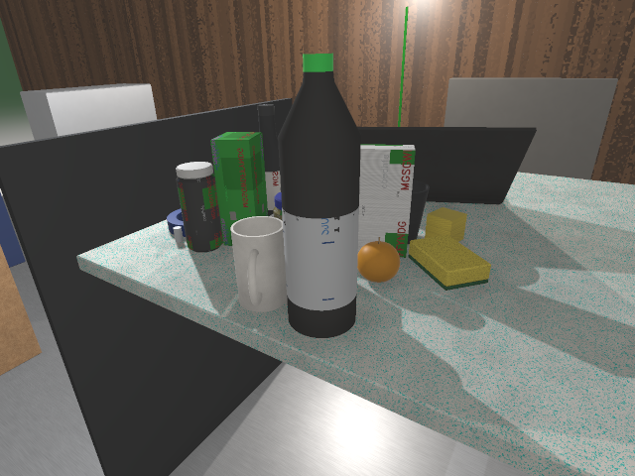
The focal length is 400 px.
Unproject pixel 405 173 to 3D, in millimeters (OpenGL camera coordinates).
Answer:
(133, 98, -606)

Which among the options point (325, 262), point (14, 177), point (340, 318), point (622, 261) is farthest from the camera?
point (14, 177)

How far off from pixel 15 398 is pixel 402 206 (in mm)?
1808

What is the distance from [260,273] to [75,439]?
138.5cm

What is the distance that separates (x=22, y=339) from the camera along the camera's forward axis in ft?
5.72

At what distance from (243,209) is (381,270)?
265mm

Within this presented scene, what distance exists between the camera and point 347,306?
0.47m

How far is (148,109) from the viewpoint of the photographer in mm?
2315

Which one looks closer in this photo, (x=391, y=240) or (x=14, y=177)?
(x=391, y=240)

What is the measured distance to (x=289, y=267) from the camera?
1.513 ft

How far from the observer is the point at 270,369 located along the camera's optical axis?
5.544 ft

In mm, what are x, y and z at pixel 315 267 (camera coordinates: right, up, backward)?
(-2, -32, -438)

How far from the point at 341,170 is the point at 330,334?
0.20 meters

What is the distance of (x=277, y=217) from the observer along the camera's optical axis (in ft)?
1.80

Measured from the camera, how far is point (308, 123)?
0.38m

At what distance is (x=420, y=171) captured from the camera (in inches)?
32.70

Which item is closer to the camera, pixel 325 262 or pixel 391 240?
pixel 325 262

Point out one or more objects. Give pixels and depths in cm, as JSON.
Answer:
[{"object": "block", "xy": [445, 223], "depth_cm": 68.7}, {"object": "jar", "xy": [199, 206], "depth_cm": 65.3}, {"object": "sponge", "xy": [448, 262], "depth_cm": 58.2}, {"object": "laptop", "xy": [460, 159], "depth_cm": 78.6}]
